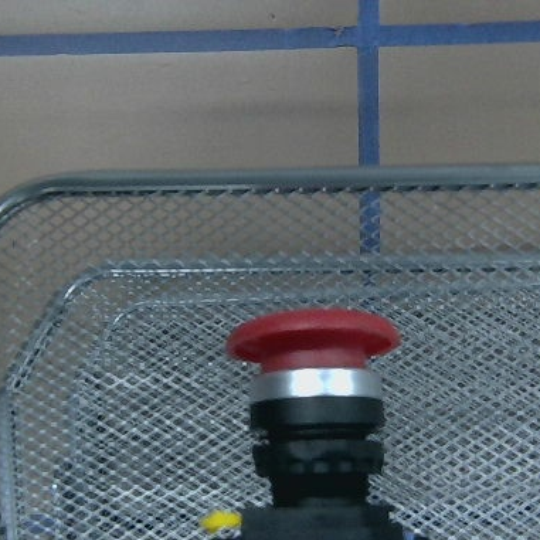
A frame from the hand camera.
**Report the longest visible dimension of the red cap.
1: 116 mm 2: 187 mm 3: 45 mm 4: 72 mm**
3

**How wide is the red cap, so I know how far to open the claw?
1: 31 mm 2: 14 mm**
2

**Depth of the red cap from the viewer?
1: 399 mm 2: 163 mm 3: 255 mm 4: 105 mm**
2

